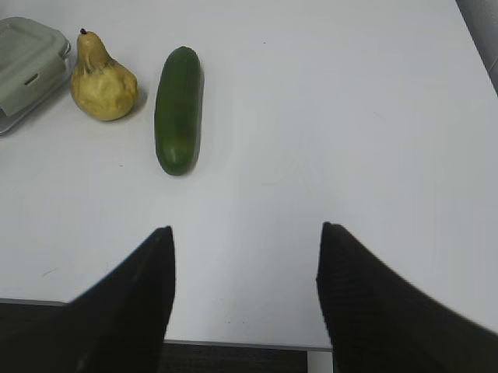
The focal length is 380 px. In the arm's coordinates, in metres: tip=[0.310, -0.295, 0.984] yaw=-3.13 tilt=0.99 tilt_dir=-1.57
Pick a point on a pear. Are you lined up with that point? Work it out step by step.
Pear: pixel (101, 82)
Spot straight below the gripper: (237, 348)
Gap right in the image ~ -0.138 m
Gap up in the image ~ 0.242 m
Image right, in the arm's axes = (cos(yaw), sin(yaw)) = (cos(-3.13), sin(-3.13)) = (-1.000, -0.012)
Image up, in the arm's axes = (-sin(yaw), cos(yaw)) = (0.012, -1.000)
Move = gap right * image right + gap up * image up = -0.138 * (-1.000, -0.012) + 0.242 * (0.012, -1.000) = (0.141, -0.240) m
New position = tip + move = (0.310, -0.295) + (0.141, -0.240) = (0.451, -0.535) m
Distance to move = sqrt(0.141**2 + (-0.240)**2) = 0.278 m
Lined up (within 0.02 m)? 0.278 >= 0.02, so no
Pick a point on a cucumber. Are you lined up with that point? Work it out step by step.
Cucumber: pixel (178, 109)
Spot straight below the gripper: (237, 348)
Gap right in the image ~ -0.061 m
Gap up in the image ~ 0.219 m
Image right, in the arm's axes = (cos(yaw), sin(yaw)) = (cos(-3.13), sin(-3.13)) = (-1.000, -0.012)
Image up, in the arm's axes = (-sin(yaw), cos(yaw)) = (0.012, -1.000)
Move = gap right * image right + gap up * image up = -0.061 * (-1.000, -0.012) + 0.219 * (0.012, -1.000) = (0.064, -0.218) m
New position = tip + move = (0.310, -0.295) + (0.064, -0.218) = (0.374, -0.513) m
Distance to move = sqrt(0.064**2 + (-0.218)**2) = 0.227 m
Lined up (within 0.02 m)? 0.227 >= 0.02, so no
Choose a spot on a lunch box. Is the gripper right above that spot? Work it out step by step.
Lunch box: pixel (27, 66)
Spot straight below the gripper: (237, 348)
Gap right in the image ~ -0.218 m
Gap up in the image ~ 0.265 m
Image right, in the arm's axes = (cos(yaw), sin(yaw)) = (cos(-3.13), sin(-3.13)) = (-1.000, -0.012)
Image up, in the arm's axes = (-sin(yaw), cos(yaw)) = (0.012, -1.000)
Move = gap right * image right + gap up * image up = -0.218 * (-1.000, -0.012) + 0.265 * (0.012, -1.000) = (0.221, -0.262) m
New position = tip + move = (0.310, -0.295) + (0.221, -0.262) = (0.531, -0.557) m
Distance to move = sqrt(0.221**2 + (-0.262)**2) = 0.343 m
Lined up (within 0.02 m)? 0.343 >= 0.02, so no
